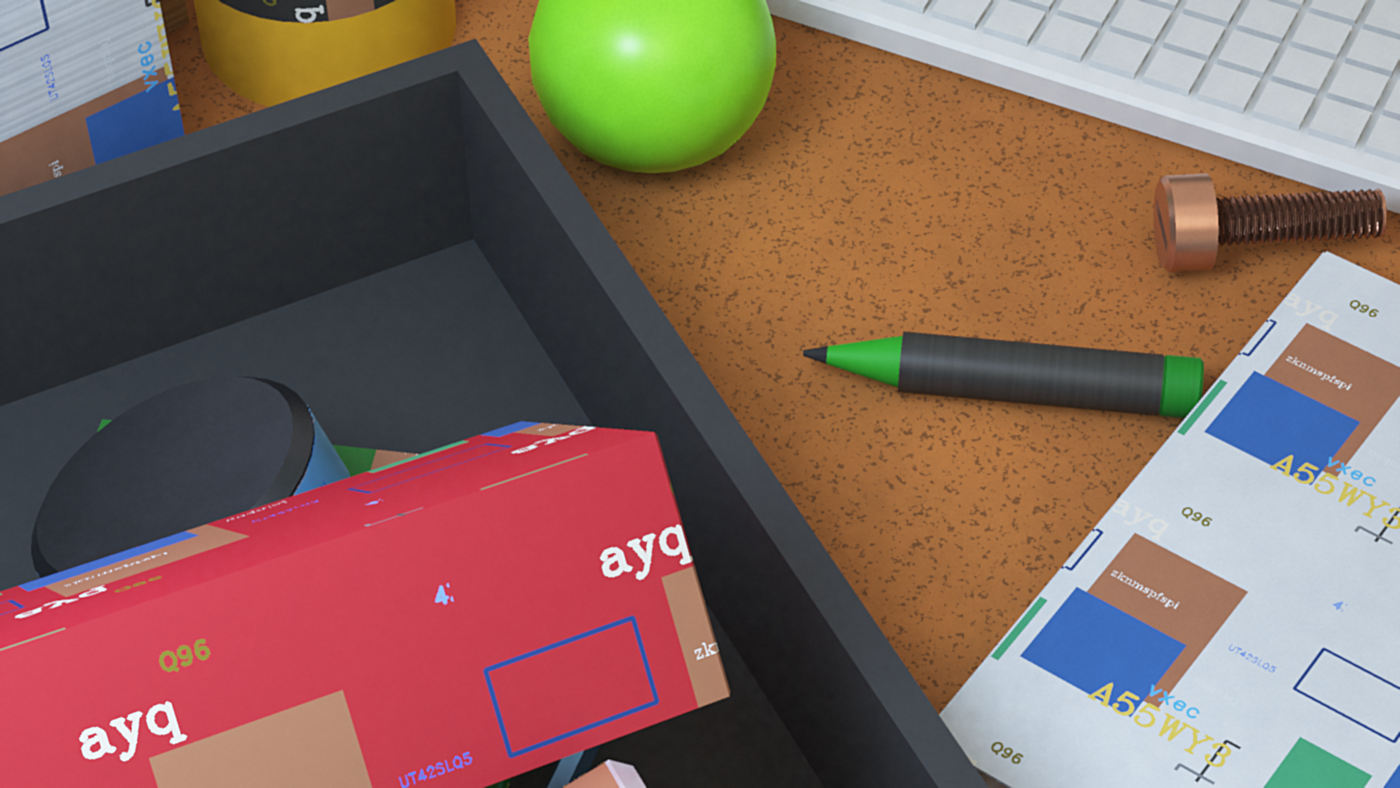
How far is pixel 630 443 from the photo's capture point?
695mm

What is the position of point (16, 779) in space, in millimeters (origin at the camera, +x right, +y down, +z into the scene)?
(-147, 83, 645)

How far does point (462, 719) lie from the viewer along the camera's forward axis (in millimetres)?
681

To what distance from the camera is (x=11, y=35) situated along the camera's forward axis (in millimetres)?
874

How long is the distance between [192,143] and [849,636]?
0.865 feet

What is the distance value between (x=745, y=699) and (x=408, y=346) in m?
0.171

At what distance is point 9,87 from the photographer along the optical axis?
886 mm

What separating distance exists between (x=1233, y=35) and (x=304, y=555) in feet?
1.493

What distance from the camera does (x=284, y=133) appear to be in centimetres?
89.2

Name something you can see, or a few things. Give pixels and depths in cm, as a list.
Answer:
- marker [1025,372]: 90.1 cm

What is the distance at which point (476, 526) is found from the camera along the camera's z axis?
2.236 feet

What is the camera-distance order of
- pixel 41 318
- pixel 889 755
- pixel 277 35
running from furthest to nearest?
pixel 277 35 > pixel 41 318 > pixel 889 755

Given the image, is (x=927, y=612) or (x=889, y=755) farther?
(x=927, y=612)

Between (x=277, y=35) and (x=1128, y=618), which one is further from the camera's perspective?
(x=277, y=35)

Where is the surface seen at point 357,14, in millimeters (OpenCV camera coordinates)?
(-112, -124, 978)

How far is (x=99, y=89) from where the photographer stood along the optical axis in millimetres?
909

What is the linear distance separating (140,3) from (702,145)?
18.1 centimetres

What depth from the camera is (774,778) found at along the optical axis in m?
0.820
